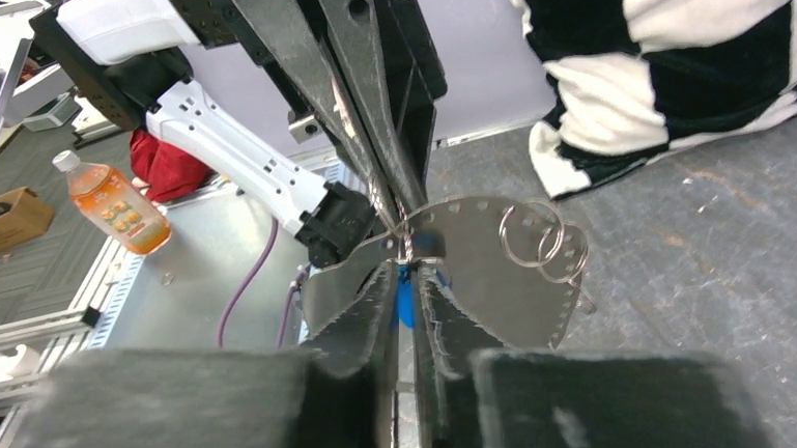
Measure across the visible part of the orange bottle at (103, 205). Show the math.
True span ~ 8.1 cm
Endpoints: (90, 219), (127, 180)
Span in the image = sqrt((127 - 90)**2 + (219 - 180)**2) = 54 px
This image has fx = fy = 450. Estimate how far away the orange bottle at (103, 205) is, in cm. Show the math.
Distance = focal length * true span / span in the image = 450 * 8.1 / 54 = 67.5 cm
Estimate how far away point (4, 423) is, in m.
0.626
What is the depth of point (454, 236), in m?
0.149
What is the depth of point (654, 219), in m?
0.532
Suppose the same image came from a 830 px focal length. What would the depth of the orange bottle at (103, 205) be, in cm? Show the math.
Distance = focal length * true span / span in the image = 830 * 8.1 / 54 = 124.5 cm
